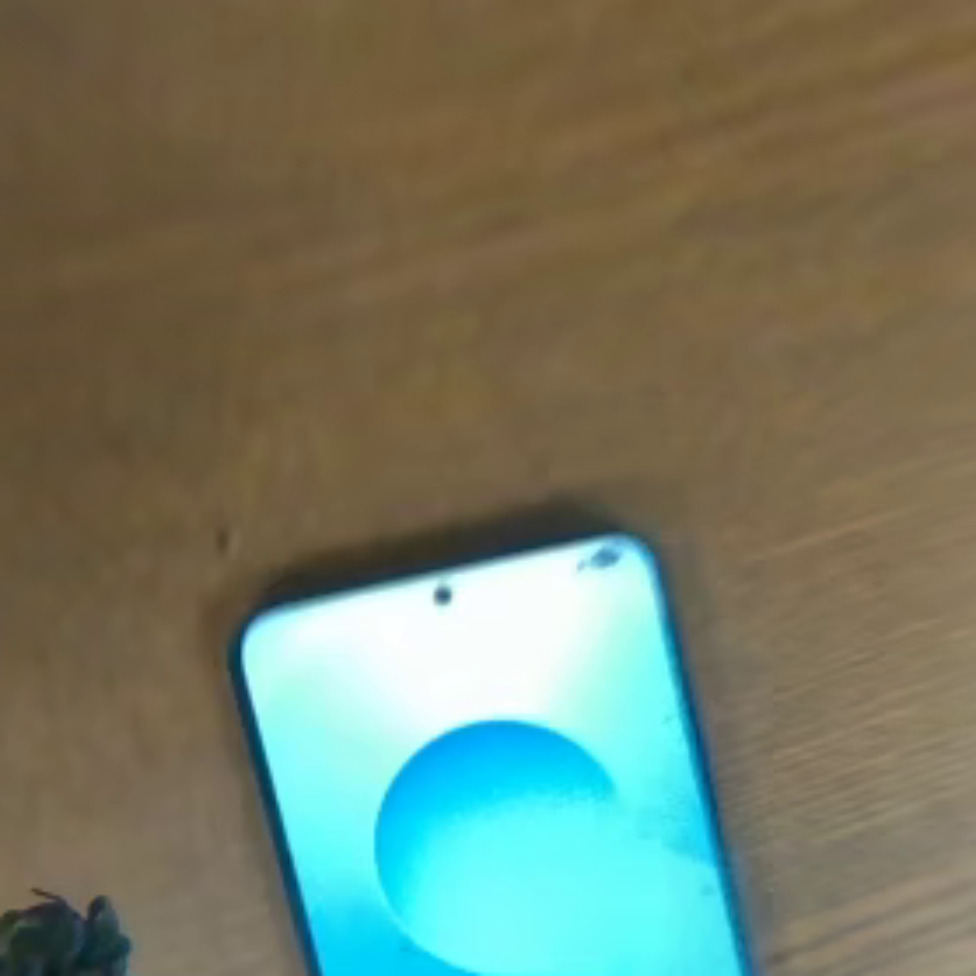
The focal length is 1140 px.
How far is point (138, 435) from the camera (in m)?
0.198
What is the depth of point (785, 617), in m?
0.208
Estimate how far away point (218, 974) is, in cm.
20.4
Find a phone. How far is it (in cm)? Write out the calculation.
Pixel: (463, 694)
Endpoints: (306, 954), (722, 857)
Span in the image = sqrt((722 - 306)**2 + (954 - 857)**2) = 427 px
True span ~ 7.5 cm
Depth = focal length * true span / span in the image = 1140 * 7.5 / 427 = 20.0 cm
